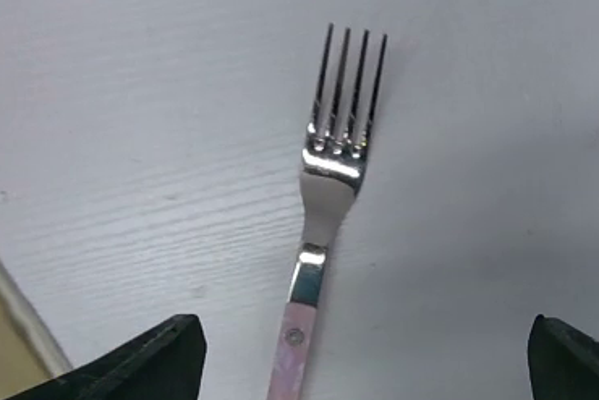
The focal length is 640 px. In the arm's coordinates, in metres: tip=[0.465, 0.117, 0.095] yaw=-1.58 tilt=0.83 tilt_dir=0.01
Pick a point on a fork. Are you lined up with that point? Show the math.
Fork: at (337, 141)
Where the gripper would land if lowered vertically: (370, 290)
Gap right in the image ~ -0.012 m
Gap up in the image ~ 0.055 m
Image right, in the arm's axes = (cos(yaw), sin(yaw)) = (cos(-1.58), sin(-1.58)) = (-0.009, -1.000)
Image up, in the arm's axes = (-sin(yaw), cos(yaw)) = (1.000, -0.009)
Move = gap right * image right + gap up * image up = -0.012 * (-0.009, -1.000) + 0.055 * (1.000, -0.009) = (0.055, 0.012) m
New position = tip + move = (0.465, 0.117) + (0.055, 0.012) = (0.520, 0.129) m
Distance to move = sqrt(0.055**2 + 0.012**2) = 0.056 m
Lined up (within 0.02 m)? 0.056 >= 0.02, so no
